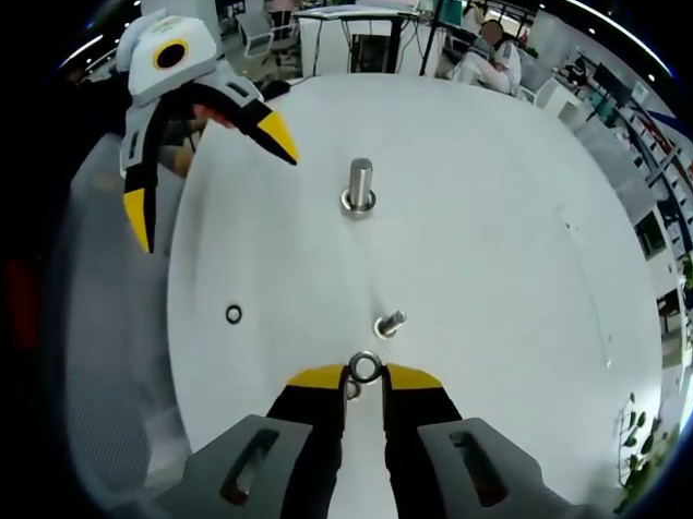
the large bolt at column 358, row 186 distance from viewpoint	20.1 cm
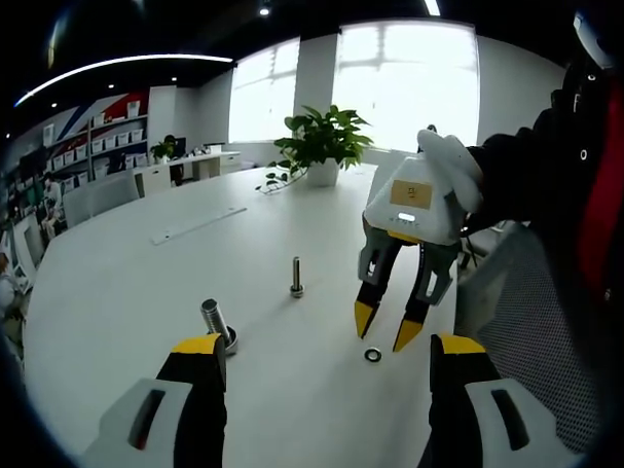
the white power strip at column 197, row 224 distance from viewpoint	51.5 cm
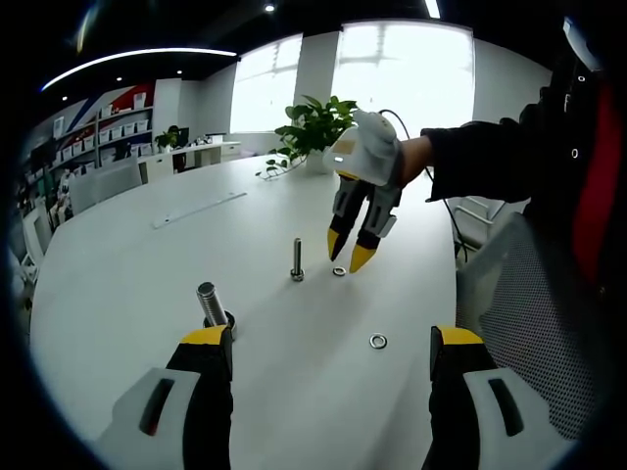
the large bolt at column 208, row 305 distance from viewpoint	15.2 cm
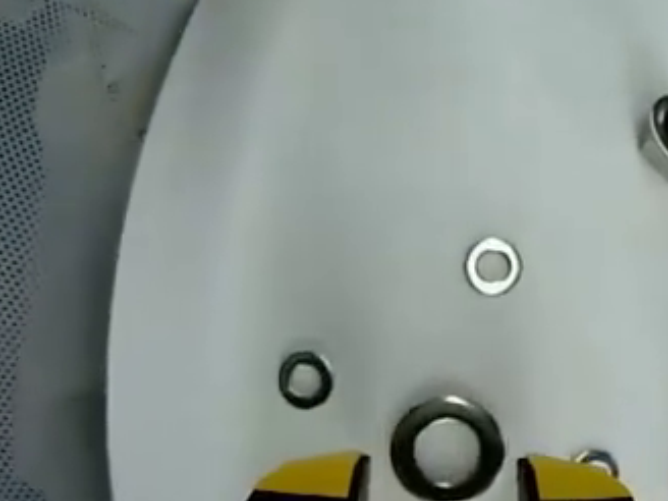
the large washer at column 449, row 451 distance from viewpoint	12.1 cm
